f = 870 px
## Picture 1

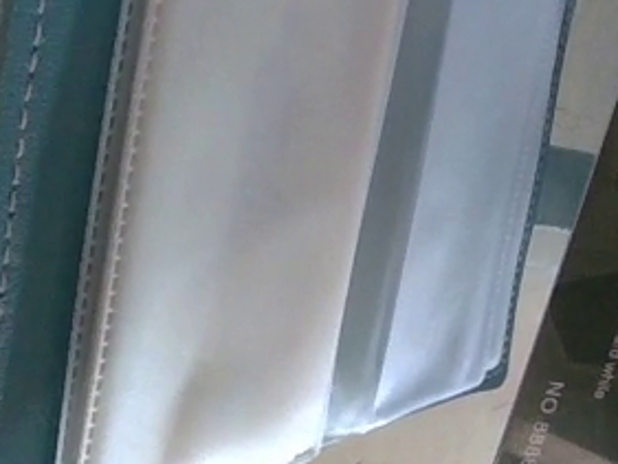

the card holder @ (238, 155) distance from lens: 11.4cm
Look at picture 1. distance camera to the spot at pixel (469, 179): 17.5cm
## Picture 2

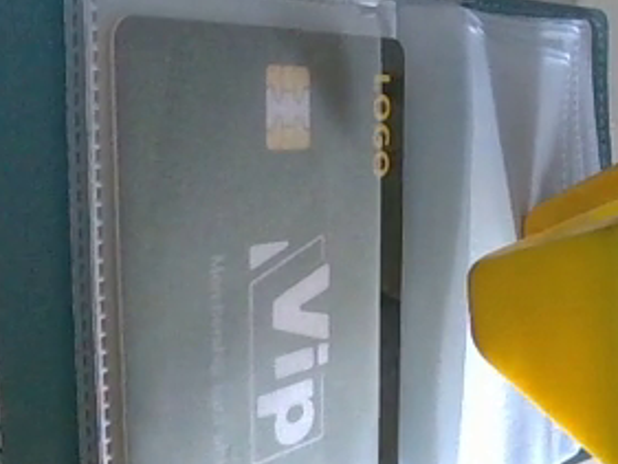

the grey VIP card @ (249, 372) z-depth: 11.3cm
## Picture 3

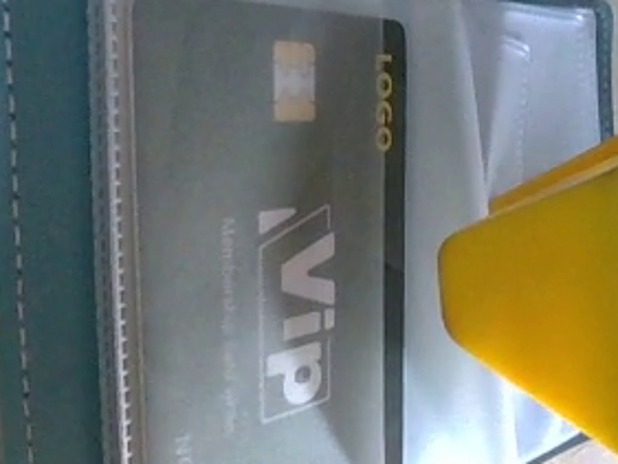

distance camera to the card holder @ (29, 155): 9.6cm
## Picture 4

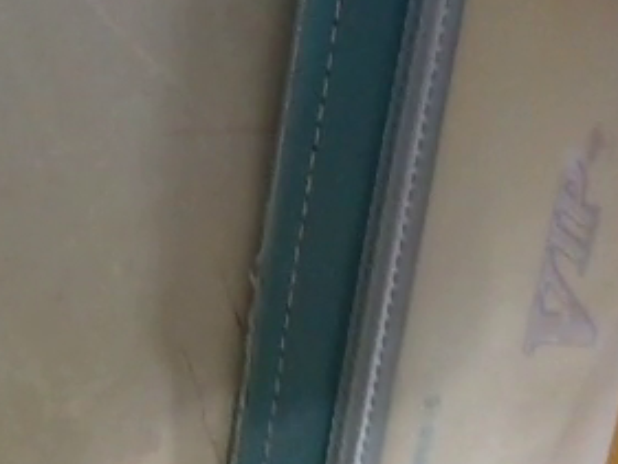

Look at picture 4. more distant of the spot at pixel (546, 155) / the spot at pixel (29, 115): the spot at pixel (546, 155)
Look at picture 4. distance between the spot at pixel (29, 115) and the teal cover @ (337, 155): 3.6cm
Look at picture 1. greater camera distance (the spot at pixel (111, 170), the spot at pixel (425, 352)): the spot at pixel (425, 352)
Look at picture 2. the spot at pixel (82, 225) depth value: 9.3cm
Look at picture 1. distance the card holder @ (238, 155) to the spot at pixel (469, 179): 7.3cm
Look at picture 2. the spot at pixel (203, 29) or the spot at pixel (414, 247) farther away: the spot at pixel (414, 247)
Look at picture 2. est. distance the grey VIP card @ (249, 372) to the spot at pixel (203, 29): 4.4cm
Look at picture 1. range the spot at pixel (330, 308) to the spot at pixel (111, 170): 5.4cm
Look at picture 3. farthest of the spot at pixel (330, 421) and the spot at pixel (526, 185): the spot at pixel (526, 185)
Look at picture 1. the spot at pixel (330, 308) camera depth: 14.1cm
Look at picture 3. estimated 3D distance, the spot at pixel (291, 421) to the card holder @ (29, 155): 5.4cm
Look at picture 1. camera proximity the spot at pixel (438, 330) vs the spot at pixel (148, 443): the spot at pixel (148, 443)
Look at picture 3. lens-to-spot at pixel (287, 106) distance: 11.9cm
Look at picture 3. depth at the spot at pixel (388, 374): 14.1cm
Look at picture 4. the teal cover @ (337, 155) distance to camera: 10.5cm
